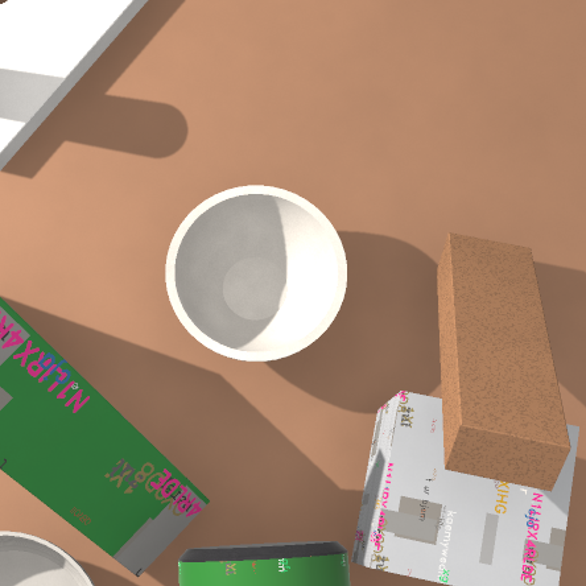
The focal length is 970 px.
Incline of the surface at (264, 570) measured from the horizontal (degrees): 1
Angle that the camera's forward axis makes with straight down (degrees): 14
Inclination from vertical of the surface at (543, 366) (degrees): 47
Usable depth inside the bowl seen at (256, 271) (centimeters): 3.3
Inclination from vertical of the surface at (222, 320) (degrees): 46
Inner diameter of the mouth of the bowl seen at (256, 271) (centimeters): 7.7
